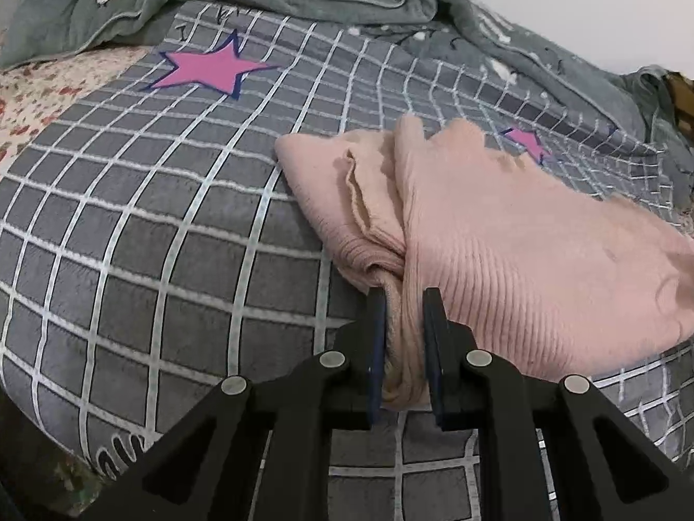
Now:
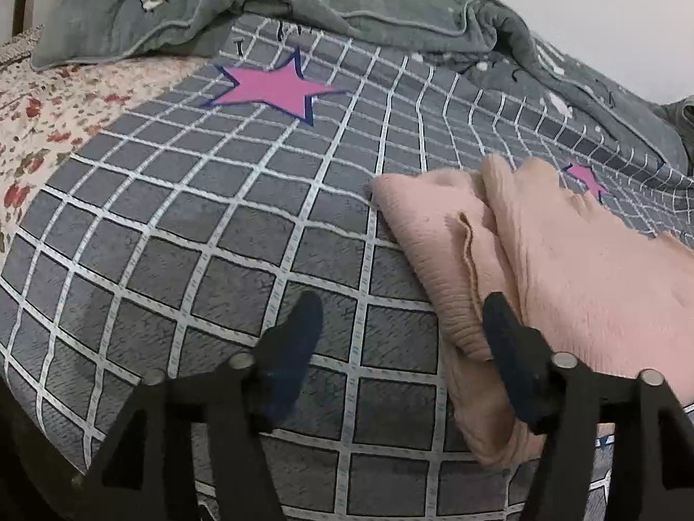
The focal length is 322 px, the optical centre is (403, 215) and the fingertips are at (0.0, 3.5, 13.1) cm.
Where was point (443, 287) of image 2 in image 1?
[332, 236]
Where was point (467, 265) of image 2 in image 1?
[359, 217]
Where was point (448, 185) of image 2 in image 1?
[351, 142]
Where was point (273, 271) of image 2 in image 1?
[176, 224]
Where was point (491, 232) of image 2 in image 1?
[390, 185]
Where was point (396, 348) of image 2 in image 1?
[279, 290]
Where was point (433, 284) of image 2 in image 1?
[323, 233]
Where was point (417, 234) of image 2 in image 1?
[312, 187]
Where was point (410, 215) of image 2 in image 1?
[308, 171]
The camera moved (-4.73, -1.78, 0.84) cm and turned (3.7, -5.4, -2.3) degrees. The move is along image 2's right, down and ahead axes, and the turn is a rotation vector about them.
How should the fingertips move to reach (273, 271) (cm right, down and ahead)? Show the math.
In image 1: (176, 224)
Lens distortion: too large to triangulate
Estimated depth ≈ 14.9 cm
Right of the camera ≈ -6.4 cm
Down from the camera ≈ 2.8 cm
Offset = (right, down, depth) - fingertips = (-6.4, 2.8, 14.9) - (0.0, 3.5, 13.1) = (-6.4, -0.7, 1.8) cm
Between the fingers? no
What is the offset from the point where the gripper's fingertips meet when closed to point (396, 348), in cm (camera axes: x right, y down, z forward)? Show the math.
In image 1: (279, 290)
Lens distortion: too large to triangulate
Estimated depth ≈ 14.4 cm
Right of the camera ≈ -0.3 cm
Down from the camera ≈ 6.3 cm
Offset = (right, down, depth) - fingertips = (-0.3, 6.3, 14.4) - (0.0, 3.5, 13.1) = (-0.3, 2.8, 1.3) cm
Between the fingers? no
